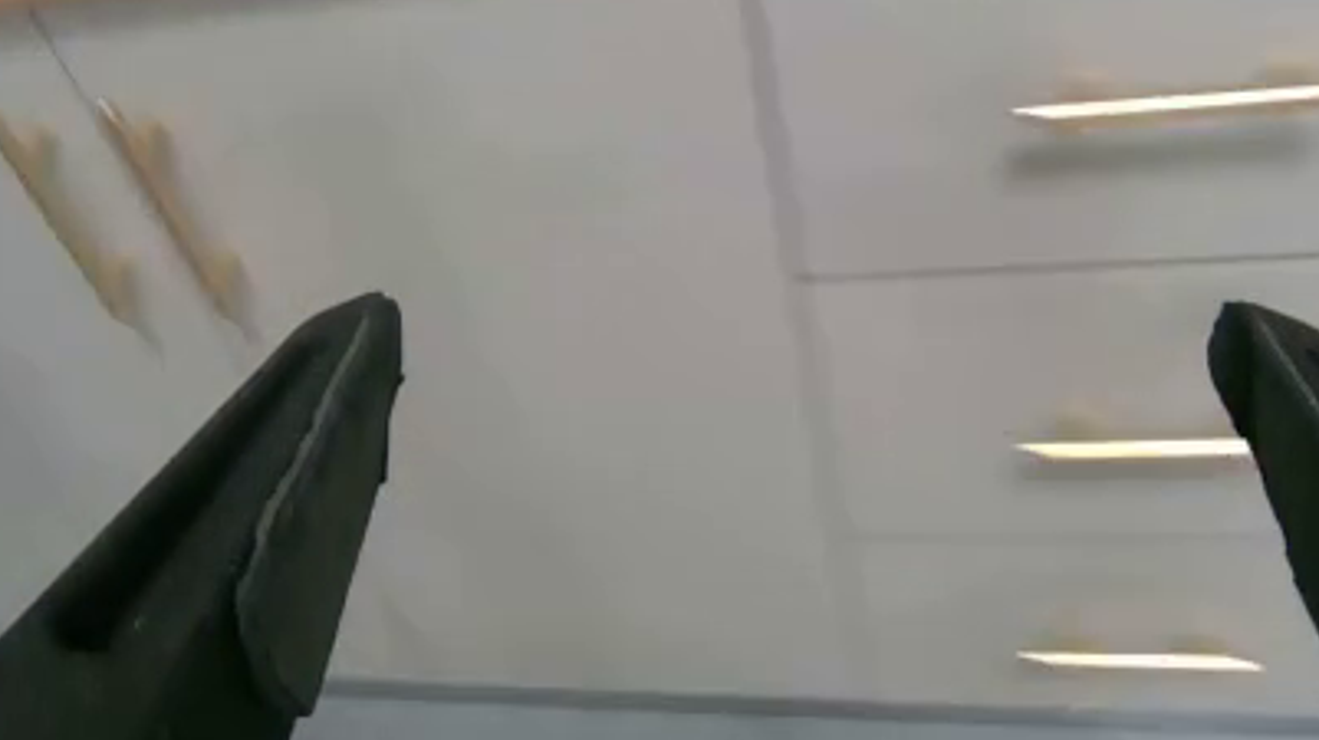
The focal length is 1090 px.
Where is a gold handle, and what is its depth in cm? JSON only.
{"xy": [27, 149], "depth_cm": 66.2}
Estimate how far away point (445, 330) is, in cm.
70.9
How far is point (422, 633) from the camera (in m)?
0.950
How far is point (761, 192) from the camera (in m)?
0.606
